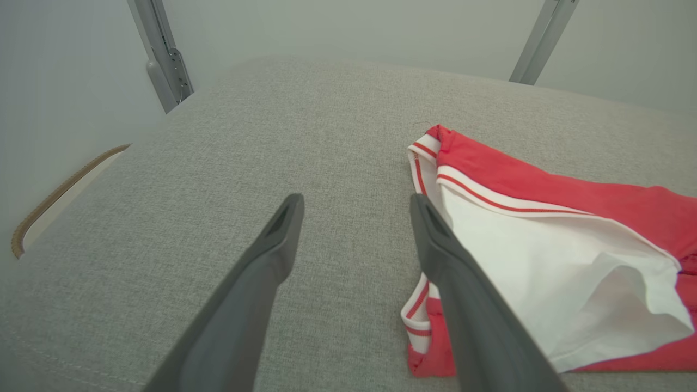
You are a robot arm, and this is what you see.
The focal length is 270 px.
At what distance from the camera does the spot at (629,59) appear?

approx. 63.3 centimeters

At what distance from the camera does the spot at (596,35) appear?

approx. 61.3 centimeters

At what distance from the camera does the spot at (364,217) appear?

approx. 20.7 centimeters

At what distance from the camera does the spot at (295,59) appear?

approx. 43.7 centimeters

At what distance from the camera does the spot at (622,375) appear?

approx. 15.2 centimeters

